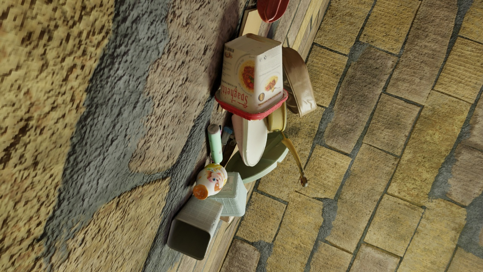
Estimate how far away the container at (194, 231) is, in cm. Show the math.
Opposite edges: (207, 198), (184, 254)
Physical size ~ 13.9 cm
Apparent size = sqrt((207 - 184)**2 + (254 - 198)**2) = 61 px
Focal length ~ 350 px
Depth = focal length * physical size / apparent size = 350 * 13.9 / 61 = 79.8 cm
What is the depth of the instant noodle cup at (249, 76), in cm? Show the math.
Opposite edges: (249, 33), (249, 119)
Physical size ~ 15.8 cm
Apparent size = 119 - 33 = 86 px
Depth = focal length * physical size / apparent size = 350 * 15.8 / 86 = 64.3 cm
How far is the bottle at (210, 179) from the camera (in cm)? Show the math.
Opposite edges: (221, 165), (197, 198)
Physical size ~ 9.2 cm
Apparent size = sqrt((221 - 197)**2 + (198 - 165)**2) = 41 px
Depth = focal length * physical size / apparent size = 350 * 9.2 / 41 = 78.5 cm
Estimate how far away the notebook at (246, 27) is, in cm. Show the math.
Opposite edges: (252, 8), (224, 111)
Physical size ~ 22.8 cm
Apparent size = sqrt((252 - 224)**2 + (111 - 8)**2) = 107 px
Depth = focal length * physical size / apparent size = 350 * 22.8 / 107 = 74.6 cm
